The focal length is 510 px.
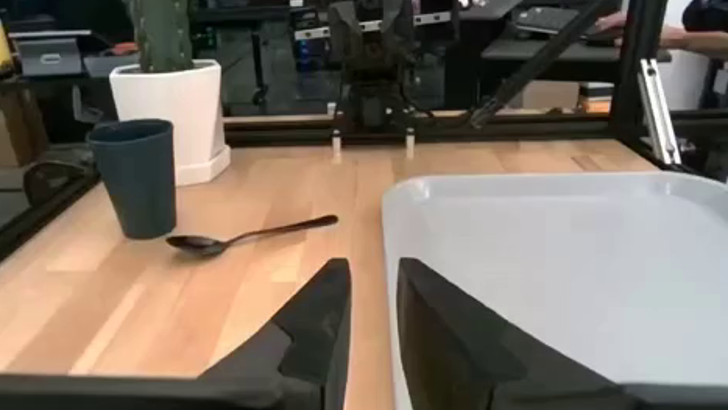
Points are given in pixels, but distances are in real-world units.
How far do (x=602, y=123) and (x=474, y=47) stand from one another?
45.4 cm

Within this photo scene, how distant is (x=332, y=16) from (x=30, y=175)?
420 mm

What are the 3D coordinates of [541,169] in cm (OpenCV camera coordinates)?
(22.7, -4.7, 66.9)

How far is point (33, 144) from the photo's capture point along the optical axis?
278.0 cm

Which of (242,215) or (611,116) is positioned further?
(611,116)

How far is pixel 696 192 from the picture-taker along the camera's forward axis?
561mm

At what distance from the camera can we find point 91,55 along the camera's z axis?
2.00m

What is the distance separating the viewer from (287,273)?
17.36 inches

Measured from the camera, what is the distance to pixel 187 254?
1.545 feet

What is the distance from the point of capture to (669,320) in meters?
0.39

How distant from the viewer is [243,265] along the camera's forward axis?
0.45 m

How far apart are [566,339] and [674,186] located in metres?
0.30

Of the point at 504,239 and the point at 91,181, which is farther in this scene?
the point at 91,181

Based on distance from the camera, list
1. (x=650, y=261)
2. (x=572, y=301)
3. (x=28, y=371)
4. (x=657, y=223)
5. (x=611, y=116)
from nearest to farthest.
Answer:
(x=28, y=371) < (x=572, y=301) < (x=650, y=261) < (x=657, y=223) < (x=611, y=116)

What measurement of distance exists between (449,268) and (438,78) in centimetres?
79.1

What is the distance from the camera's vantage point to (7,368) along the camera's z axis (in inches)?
12.92

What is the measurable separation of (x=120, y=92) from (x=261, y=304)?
1.147ft

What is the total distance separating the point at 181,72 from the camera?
0.57 meters

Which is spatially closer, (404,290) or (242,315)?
(404,290)

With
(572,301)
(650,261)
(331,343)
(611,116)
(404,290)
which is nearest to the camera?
(331,343)

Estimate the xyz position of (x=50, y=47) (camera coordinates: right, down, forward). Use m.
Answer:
(-1.290, -0.648, 1.953)

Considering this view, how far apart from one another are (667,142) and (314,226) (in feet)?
1.61

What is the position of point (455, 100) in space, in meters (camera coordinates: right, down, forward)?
(0.210, -0.242, 1.182)
